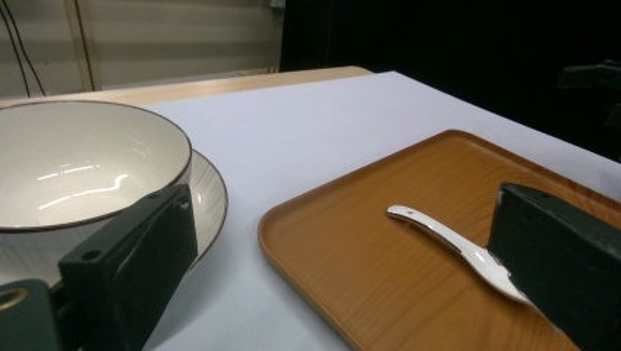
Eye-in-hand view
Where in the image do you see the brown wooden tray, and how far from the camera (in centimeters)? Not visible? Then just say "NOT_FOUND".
<381, 278>, 22.0 centimetres
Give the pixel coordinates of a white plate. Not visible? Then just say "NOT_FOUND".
<211, 201>
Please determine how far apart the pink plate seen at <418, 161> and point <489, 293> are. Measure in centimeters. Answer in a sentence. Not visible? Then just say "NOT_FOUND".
NOT_FOUND
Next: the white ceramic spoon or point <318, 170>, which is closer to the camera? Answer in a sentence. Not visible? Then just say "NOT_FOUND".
Measured from the camera, the closer of the white ceramic spoon and point <318, 170> is the white ceramic spoon.
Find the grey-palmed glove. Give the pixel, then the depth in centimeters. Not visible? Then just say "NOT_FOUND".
NOT_FOUND
